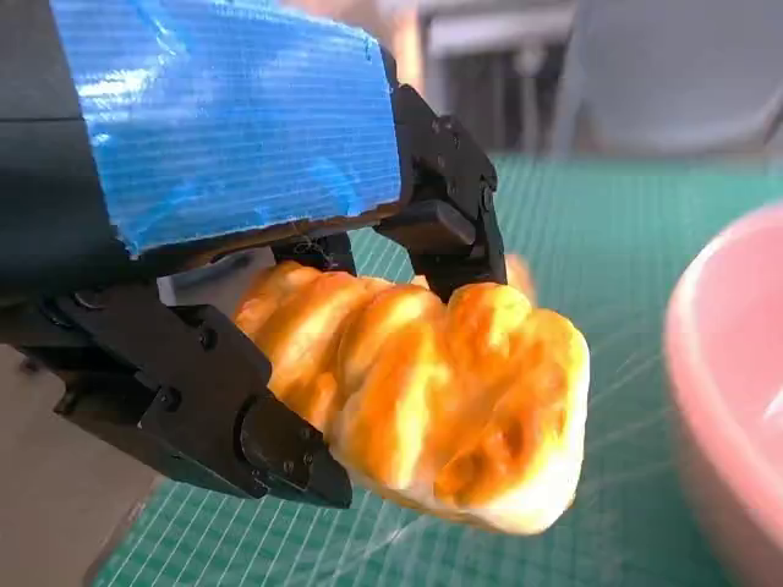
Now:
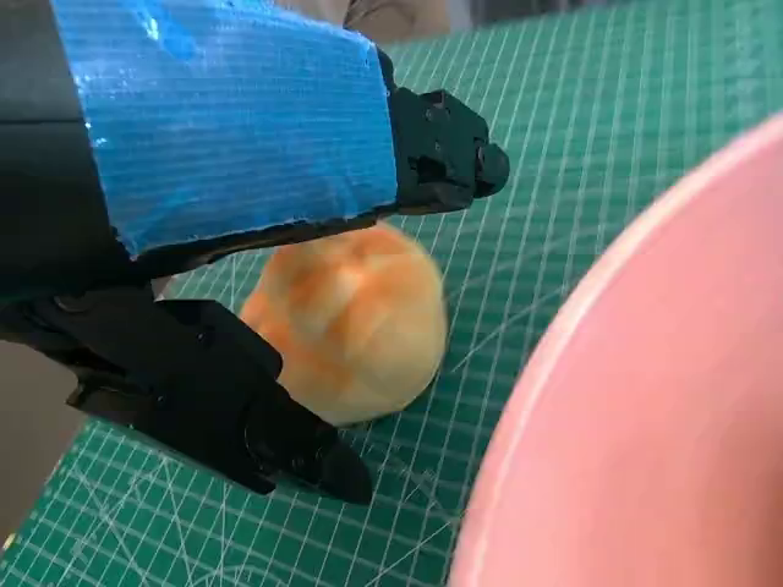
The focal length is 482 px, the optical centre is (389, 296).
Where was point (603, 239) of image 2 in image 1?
[608, 297]
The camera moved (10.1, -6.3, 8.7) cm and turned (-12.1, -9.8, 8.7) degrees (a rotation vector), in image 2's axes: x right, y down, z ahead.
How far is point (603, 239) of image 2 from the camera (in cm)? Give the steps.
Match in image 1: (608, 297)
Lens distortion: small
Without the rotation = (608, 297) rotated by (12.1, 9.8, -8.7) degrees = (715, 144)
Shift in x = 715 - 603 = 112 px
Pixels from centre = 715 - 389 = 326 px
Depth = (focal length × move right - pixels from centre × move ahead) / shift = (482 × 10.1 - 326 × 8.7) / 112 = (4868.2 - 2836.2) / 112 = 2032 / 112 = 18.1 cm
